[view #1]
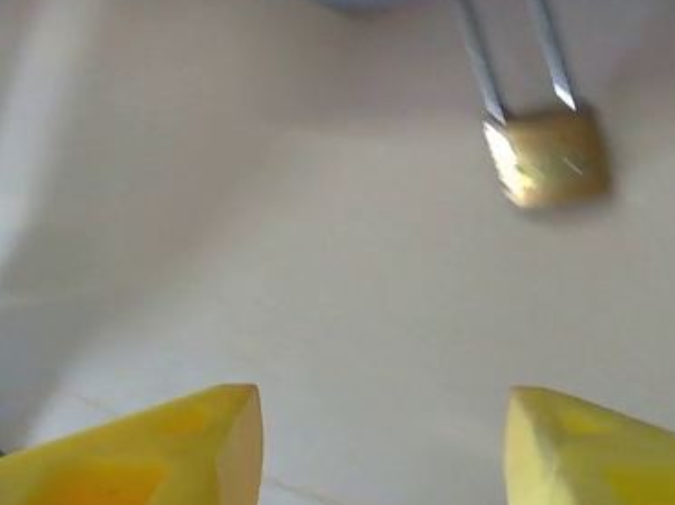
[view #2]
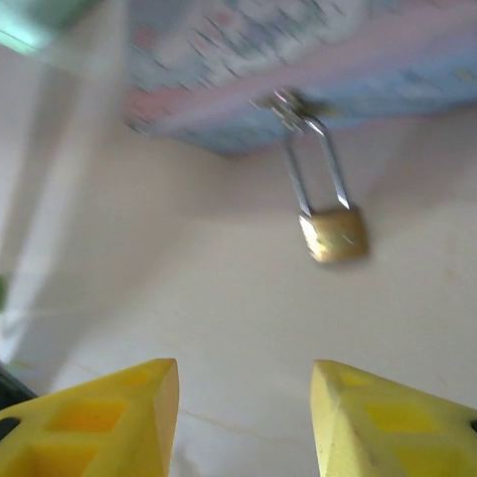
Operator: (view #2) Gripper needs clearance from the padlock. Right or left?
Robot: left
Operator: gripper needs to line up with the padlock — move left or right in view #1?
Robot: right
